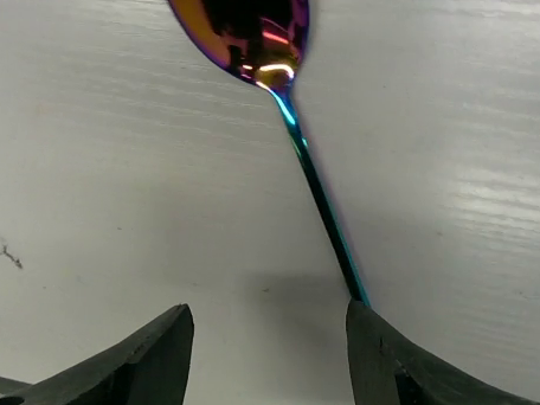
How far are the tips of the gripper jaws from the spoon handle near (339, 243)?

0.038 metres.

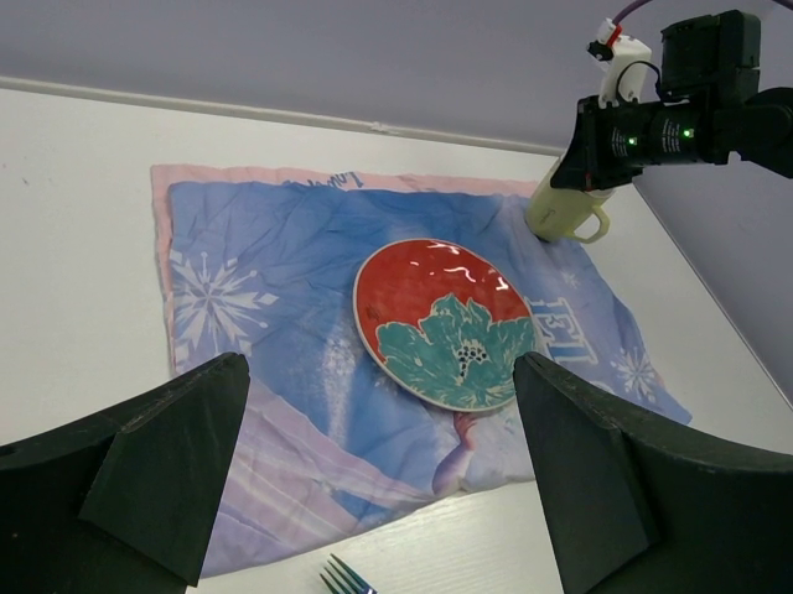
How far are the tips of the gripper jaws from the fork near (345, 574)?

0.291 metres.

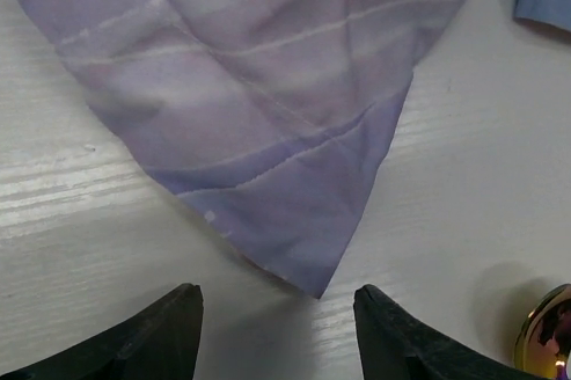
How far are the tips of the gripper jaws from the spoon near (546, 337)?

0.108 metres.

